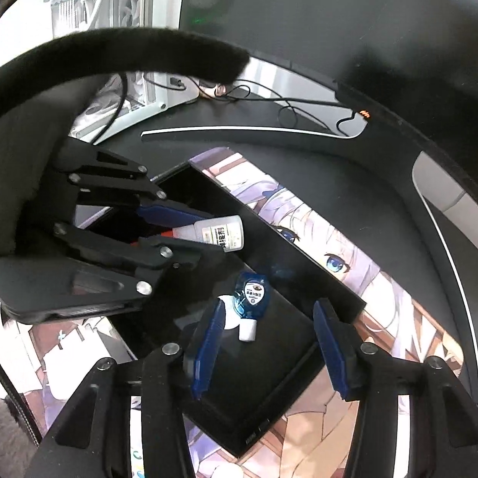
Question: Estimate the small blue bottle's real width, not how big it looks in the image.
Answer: 0.026 meters

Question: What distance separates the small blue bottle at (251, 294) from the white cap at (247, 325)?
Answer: 0.025 meters

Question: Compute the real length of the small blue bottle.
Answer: 0.056 meters

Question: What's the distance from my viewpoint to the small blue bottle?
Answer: 0.183 meters

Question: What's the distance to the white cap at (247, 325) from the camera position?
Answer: 0.177 meters

